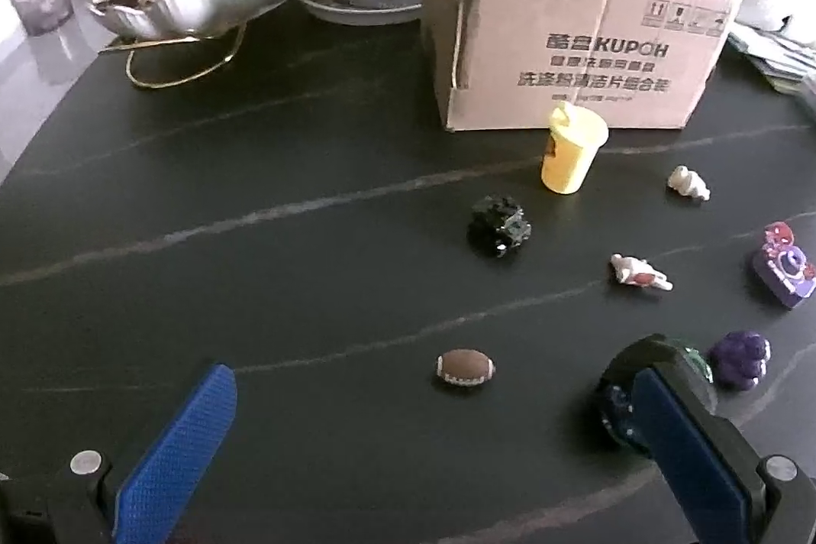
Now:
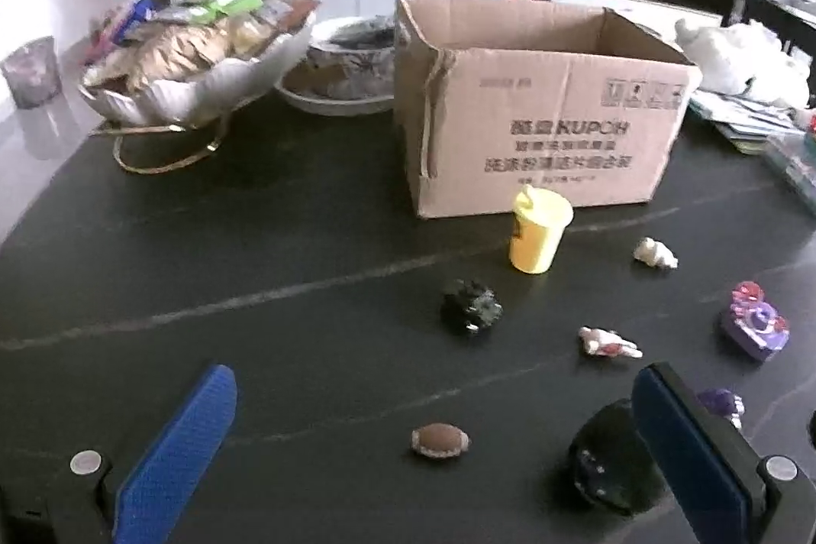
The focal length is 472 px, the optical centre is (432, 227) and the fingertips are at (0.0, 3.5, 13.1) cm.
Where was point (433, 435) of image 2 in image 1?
[458, 361]
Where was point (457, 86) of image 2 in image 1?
out of view
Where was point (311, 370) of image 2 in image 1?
[333, 290]
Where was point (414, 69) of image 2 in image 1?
out of view
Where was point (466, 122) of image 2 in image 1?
[501, 32]
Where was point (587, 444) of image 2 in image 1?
[617, 379]
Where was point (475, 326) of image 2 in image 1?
[505, 246]
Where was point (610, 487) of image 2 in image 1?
[638, 429]
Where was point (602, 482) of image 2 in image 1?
[631, 422]
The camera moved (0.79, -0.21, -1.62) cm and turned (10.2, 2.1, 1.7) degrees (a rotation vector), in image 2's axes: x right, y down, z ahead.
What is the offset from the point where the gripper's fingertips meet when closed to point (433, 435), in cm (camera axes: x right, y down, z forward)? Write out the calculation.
Same point in image 1: (458, 361)
Lens distortion: too large to triangulate
Depth by eye ≈ 23.8 cm
Right of the camera ≈ 0.1 cm
Down from the camera ≈ 11.2 cm
Offset = (right, down, depth) - fingertips = (0.1, 11.2, 23.8) - (0.0, 3.5, 13.1) = (0.1, 7.7, 10.7) cm
Between the fingers? no
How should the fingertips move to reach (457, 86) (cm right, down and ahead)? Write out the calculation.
Same point in image 1: out of view, so can't triangulate
Depth by eye ≈ 31.3 cm
Right of the camera ≈ 1.7 cm
Down from the camera ≈ -9.7 cm
Offset = (right, down, depth) - fingertips = (1.7, -9.7, 31.3) - (0.0, 3.5, 13.1) = (1.7, -13.2, 18.2) cm
Between the fingers? no
